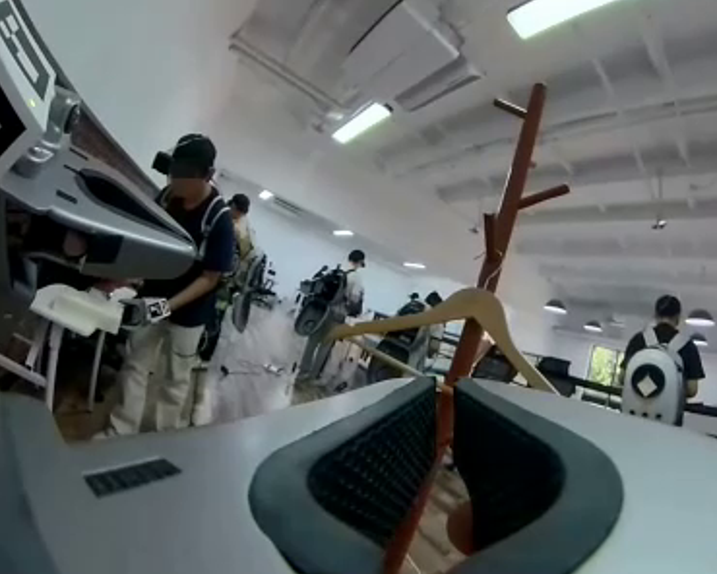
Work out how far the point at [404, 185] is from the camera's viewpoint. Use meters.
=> Its depth is about 4.769 m.
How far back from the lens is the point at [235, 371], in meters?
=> Around 3.041 m.
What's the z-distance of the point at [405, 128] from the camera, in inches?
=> It's 133.0 in away.
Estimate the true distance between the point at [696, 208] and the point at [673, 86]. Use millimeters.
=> Roughly 2354 mm.
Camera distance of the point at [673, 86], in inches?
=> It's about 39.4 in away.
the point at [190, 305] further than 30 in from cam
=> Yep
